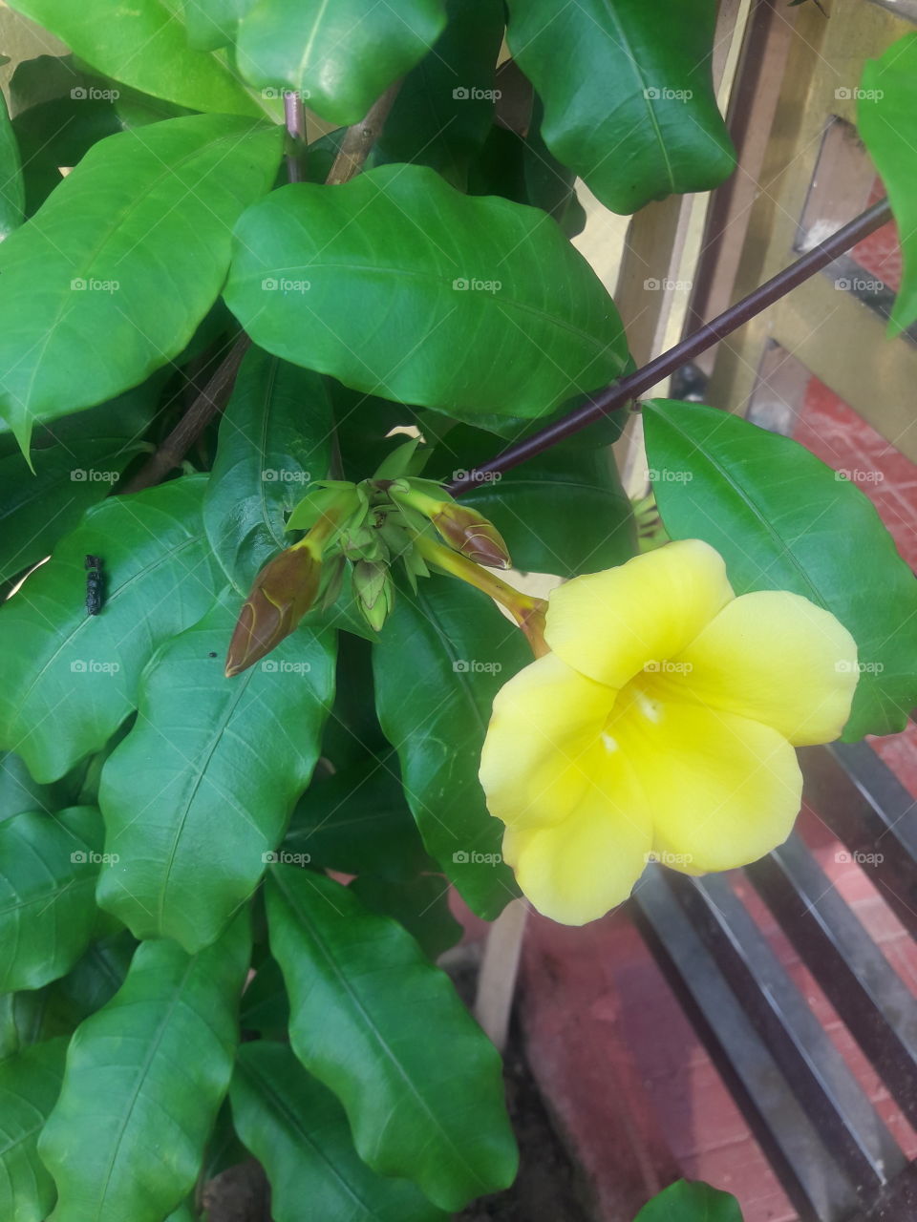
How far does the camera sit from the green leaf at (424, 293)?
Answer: 27.6 centimeters.
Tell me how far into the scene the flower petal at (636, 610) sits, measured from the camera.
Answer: 26.7 centimeters.
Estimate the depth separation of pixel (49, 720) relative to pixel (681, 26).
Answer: 5.0 centimeters.
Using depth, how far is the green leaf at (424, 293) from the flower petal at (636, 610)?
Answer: 9.3 centimeters.
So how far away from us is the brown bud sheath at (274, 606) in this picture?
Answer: 27.5 centimeters.
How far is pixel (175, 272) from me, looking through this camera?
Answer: 28.1 centimeters.
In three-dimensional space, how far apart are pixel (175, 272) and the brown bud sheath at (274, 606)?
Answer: 8.7 centimeters.
